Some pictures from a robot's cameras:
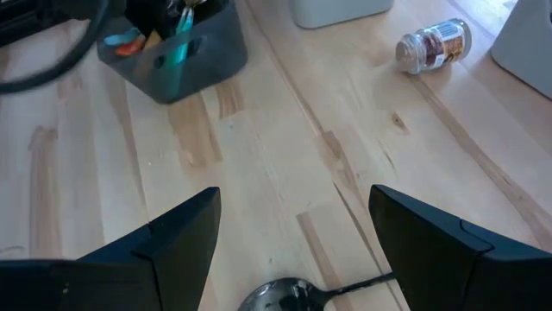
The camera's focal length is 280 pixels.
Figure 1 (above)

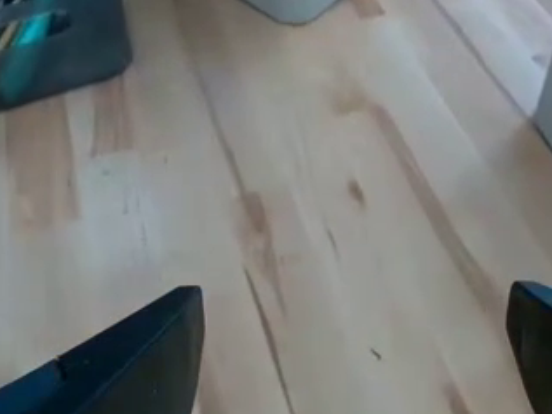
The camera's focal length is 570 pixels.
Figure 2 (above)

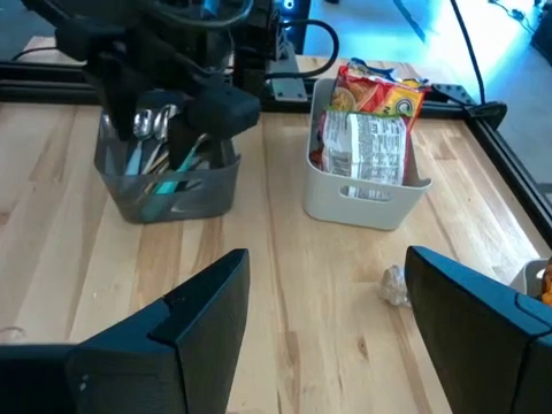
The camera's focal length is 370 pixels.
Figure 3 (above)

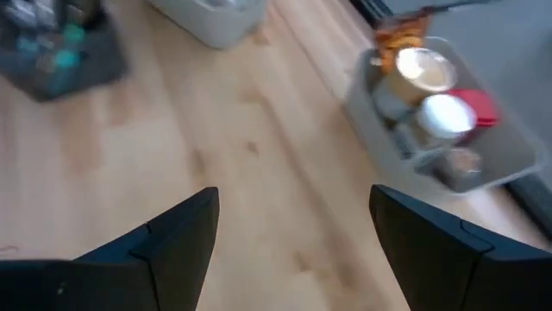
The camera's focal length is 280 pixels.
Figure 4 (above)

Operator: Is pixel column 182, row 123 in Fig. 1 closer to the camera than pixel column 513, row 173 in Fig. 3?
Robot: yes
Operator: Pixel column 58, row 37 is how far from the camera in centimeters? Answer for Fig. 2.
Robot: 39.3 centimeters
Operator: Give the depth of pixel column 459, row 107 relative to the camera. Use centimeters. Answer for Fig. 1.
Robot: 26.7 centimeters
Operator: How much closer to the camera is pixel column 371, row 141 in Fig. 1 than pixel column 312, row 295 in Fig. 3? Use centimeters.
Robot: 11.1 centimeters
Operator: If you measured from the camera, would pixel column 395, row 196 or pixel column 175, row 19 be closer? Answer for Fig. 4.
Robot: pixel column 395, row 196
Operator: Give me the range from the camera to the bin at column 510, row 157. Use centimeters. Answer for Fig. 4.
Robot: 30.7 centimeters
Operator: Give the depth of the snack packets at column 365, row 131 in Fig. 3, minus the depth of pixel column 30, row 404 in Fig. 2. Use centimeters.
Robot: 35.6 centimeters
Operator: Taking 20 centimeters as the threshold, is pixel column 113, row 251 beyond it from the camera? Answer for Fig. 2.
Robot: yes
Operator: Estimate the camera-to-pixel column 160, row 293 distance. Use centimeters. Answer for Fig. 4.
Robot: 6.3 centimeters
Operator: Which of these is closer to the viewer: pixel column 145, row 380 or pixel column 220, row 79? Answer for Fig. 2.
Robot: pixel column 145, row 380
